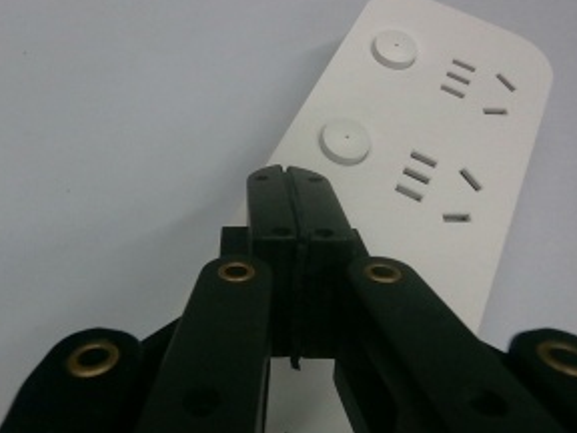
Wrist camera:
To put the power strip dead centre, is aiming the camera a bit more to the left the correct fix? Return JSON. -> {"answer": "no"}
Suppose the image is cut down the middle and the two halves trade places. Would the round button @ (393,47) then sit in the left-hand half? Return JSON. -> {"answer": "yes"}
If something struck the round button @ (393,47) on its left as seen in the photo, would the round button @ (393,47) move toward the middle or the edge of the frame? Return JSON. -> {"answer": "the edge"}
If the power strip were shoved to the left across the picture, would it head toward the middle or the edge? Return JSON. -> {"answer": "the middle"}
